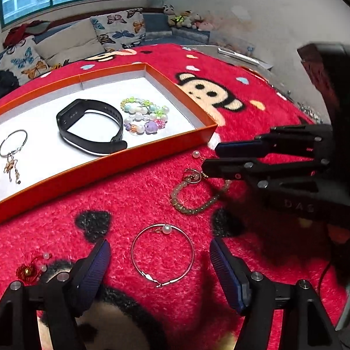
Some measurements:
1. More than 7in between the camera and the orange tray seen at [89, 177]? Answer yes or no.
No
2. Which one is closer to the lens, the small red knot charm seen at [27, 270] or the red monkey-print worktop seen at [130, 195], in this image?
small red knot charm
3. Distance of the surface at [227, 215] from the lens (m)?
0.159
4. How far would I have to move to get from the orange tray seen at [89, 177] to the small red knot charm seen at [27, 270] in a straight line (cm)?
9.7
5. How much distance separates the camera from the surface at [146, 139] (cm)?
19.7
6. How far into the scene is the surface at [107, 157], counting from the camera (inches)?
5.4
